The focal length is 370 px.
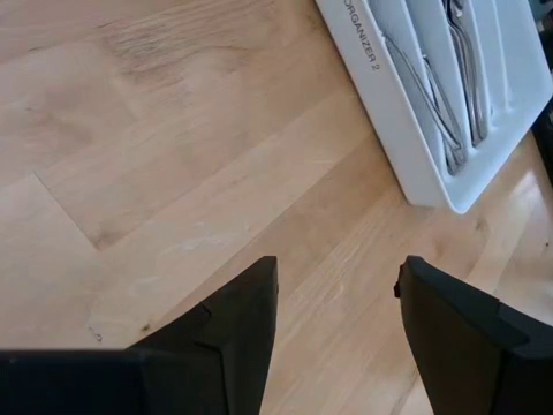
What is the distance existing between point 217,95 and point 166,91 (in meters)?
0.031

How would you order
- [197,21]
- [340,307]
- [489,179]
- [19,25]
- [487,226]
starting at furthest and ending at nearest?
[487,226] > [489,179] > [340,307] > [197,21] > [19,25]

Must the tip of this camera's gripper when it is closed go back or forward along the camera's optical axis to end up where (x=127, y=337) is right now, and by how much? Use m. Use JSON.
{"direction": "forward", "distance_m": 0.086}

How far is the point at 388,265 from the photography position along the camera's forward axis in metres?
0.308

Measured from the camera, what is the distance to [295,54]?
27.5 centimetres

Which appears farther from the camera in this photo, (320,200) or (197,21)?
(320,200)

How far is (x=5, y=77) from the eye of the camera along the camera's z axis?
0.178 meters

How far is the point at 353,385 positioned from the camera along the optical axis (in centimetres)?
27.2

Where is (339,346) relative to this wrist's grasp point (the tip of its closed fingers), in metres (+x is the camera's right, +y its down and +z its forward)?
(0.027, 0.081, 0.161)

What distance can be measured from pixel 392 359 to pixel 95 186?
252mm

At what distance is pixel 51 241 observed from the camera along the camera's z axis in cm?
18.1

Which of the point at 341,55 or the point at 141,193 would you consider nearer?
the point at 141,193

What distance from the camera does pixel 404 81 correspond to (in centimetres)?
31.0

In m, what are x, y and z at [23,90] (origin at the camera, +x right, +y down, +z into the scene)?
(-0.116, -0.054, 0.182)

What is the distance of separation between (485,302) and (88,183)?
183mm

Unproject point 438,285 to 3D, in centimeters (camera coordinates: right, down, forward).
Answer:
(3.6, 1.8, 8.1)

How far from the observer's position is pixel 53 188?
18.4 centimetres

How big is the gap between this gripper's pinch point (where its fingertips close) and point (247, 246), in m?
0.134

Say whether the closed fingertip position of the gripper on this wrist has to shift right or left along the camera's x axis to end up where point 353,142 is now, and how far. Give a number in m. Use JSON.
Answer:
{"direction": "right", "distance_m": 0.043}

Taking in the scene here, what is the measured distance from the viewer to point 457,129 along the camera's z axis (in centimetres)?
35.7

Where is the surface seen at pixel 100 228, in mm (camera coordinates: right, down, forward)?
(-87, 11, 193)

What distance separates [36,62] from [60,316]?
12.0 cm

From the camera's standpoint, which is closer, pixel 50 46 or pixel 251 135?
pixel 50 46

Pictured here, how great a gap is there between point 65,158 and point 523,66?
48.9 cm

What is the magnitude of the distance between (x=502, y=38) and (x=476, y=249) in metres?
0.253

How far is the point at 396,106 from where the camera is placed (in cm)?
27.9

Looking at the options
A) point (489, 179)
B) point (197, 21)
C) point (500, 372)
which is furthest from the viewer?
point (489, 179)
